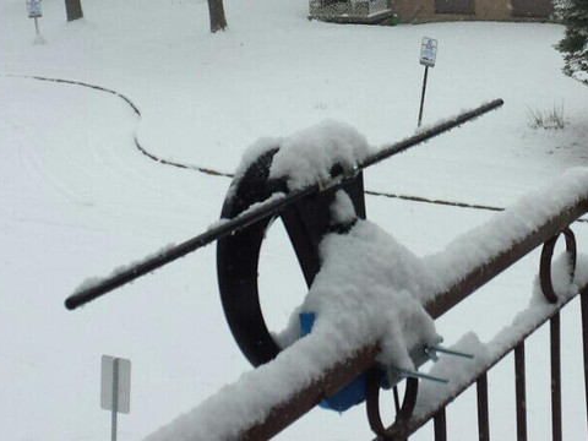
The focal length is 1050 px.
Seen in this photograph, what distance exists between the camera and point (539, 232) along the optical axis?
6.90ft

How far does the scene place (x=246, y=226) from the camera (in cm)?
149

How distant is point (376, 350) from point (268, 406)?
0.93ft

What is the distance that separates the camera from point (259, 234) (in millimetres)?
1571

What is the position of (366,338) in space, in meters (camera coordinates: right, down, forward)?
(0.11, 0.17, 1.53)

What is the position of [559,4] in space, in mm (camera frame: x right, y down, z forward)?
(4194, -3420, 16532)

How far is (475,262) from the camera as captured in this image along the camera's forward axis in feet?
6.10

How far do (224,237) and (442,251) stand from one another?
0.52 metres

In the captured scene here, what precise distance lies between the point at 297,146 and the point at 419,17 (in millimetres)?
28717

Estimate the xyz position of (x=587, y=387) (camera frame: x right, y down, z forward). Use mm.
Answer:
(729, 415, 2595)

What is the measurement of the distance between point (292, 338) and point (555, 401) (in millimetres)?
1014

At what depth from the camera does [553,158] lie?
16891 mm

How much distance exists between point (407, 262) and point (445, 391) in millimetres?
315

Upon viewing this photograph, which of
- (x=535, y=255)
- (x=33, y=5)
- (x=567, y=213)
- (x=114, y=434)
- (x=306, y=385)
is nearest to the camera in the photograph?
(x=306, y=385)

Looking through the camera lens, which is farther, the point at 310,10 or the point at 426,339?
the point at 310,10

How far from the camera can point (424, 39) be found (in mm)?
17298

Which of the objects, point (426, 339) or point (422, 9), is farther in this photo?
point (422, 9)

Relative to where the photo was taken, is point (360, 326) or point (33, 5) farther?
point (33, 5)

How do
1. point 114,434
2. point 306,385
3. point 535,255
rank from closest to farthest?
point 306,385, point 114,434, point 535,255

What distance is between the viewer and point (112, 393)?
726 centimetres

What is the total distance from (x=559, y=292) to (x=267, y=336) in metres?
1.05

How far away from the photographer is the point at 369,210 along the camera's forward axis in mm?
14308

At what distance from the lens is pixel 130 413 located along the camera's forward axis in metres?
9.41
